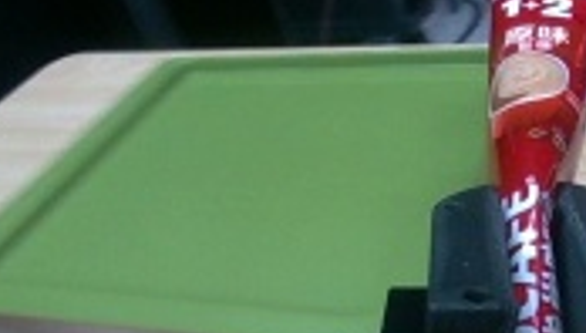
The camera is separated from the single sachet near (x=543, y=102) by 11.8 cm.
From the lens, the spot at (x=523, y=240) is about 9.5 cm away.
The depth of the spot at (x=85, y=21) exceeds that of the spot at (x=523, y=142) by 124.9 cm.
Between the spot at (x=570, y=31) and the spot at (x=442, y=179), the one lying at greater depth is the spot at (x=442, y=179).
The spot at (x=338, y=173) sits 20.1 cm from the camera.
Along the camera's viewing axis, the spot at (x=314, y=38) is 156.4 cm out.
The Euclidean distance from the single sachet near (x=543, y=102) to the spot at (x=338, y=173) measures 8.9 cm.
